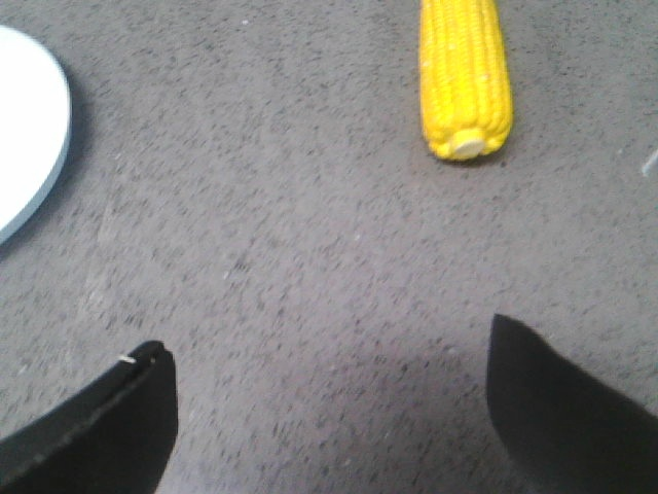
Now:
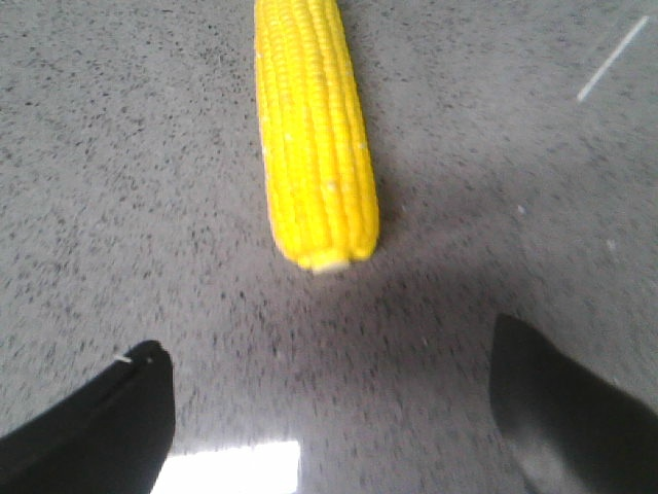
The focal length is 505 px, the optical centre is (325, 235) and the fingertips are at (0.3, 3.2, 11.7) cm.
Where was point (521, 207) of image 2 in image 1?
[620, 149]
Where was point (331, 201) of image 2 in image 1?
[482, 86]
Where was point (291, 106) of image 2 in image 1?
[454, 28]
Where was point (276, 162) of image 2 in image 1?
[436, 66]
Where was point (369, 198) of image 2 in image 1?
[508, 95]
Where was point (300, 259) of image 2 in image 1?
[440, 147]
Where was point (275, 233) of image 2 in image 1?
[427, 118]
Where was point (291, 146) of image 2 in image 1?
[452, 52]
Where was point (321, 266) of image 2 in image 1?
[463, 143]
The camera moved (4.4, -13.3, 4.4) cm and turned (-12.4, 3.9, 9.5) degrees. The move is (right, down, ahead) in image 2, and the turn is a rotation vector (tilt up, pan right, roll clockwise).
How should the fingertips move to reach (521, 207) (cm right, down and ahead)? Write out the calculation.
In image 1: (620, 149)
Lens distortion: small
With the camera's turn undone = (620, 149) rotated by (12.4, -3.9, -9.5) degrees = (567, -12)
Parallax in y = -12 − 207 = -219 px
Pixels from centre = -12 − 235 = -247 px
Depth = (focal length × move down − pixels from centre × move ahead) / parallax = (505 × (-13.3) − (-247) × 4.4) / (-219) = (-6716.5 − (-1086.8)) / (-219) = -5629.7 / (-219) = 25.7 cm
Right of the camera = (x − centre x) × depth / focal length = (521 − 325) × 25.7 / 505 = 10.0 cm
Down from the camera = (y − centre y) × depth / focal length = (207 − 235) × 25.7 / 505 = -1.4 cm
Offset = (right, down, depth) − fingertips = (10.0, -1.4, 25.7) − (0.3, 3.2, 11.7) = (9.7, -4.6, 14.0) cm
If I closed now, would that point be between the fingertips? no
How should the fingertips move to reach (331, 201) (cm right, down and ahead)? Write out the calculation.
In image 1: (482, 86)
Lens distortion: small
With the camera's turn undone = (482, 86) rotated by (12.4, -3.9, -9.5) degrees = (420, -63)
Parallax in y = -63 − 201 = -264 px
Pixels from centre = -63 − 235 = -298 px
Depth = (focal length × move down − pixels from centre × move ahead) / parallax = (505 × (-13.3) − (-298) × 4.4) / (-264) = (-6716.5 − (-1311.2)) / (-264) = -5405.3 / (-264) = 20.5 cm
Right of the camera = (x − centre x) × depth / focal length = (331 − 325) × 20.5 / 505 = 0.2 cm
Down from the camera = (y − centre y) × depth / focal length = (201 − 235) × 20.5 / 505 = -1.4 cm
Offset = (right, down, depth) − fingertips = (0.2, -1.4, 20.5) − (0.3, 3.2, 11.7) = (-0.1, -4.6, 8.8) cm
If I closed now, would that point be between the fingertips? no
